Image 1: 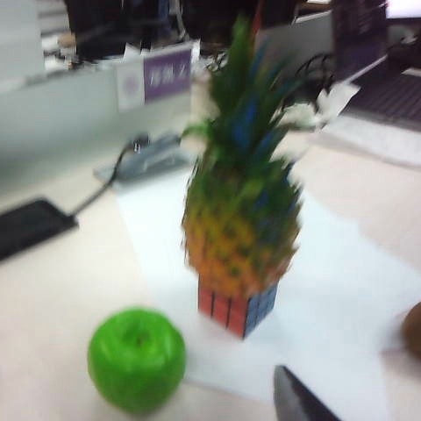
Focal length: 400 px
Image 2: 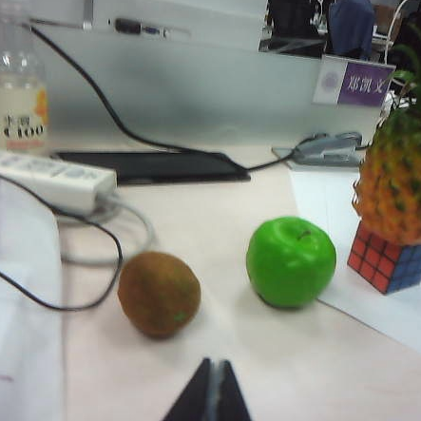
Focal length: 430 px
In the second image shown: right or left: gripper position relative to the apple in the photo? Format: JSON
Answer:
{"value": "left"}
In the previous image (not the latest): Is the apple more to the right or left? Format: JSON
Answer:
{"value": "left"}
